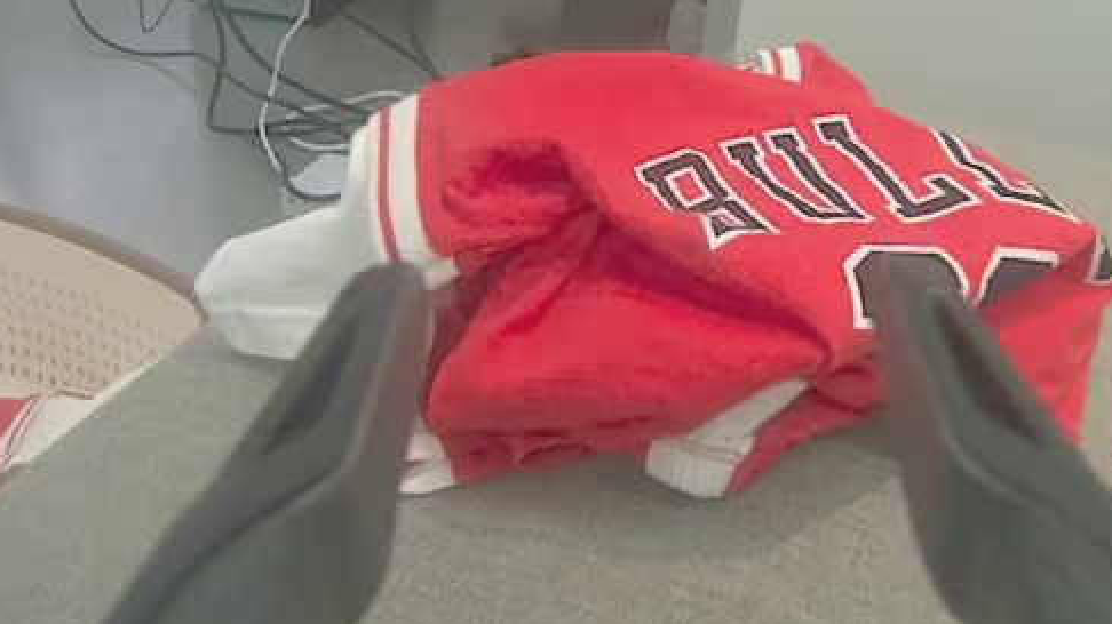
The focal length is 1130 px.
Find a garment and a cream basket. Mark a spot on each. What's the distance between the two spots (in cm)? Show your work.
Garment: at (644, 200), depth ~ 28.3 cm
Cream basket: at (56, 314), depth ~ 83.2 cm
Offset across the image ~ 45.7 cm
Depth offset = 83.2 - 28.3 = 54.9 cm
Total distance = sqrt(offset across the image**2 + depth offset**2) = sqrt(45.7**2 + 54.9**2) = 71.4 cm
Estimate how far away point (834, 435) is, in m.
0.340
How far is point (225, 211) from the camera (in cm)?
118.9
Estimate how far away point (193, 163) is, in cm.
128.0
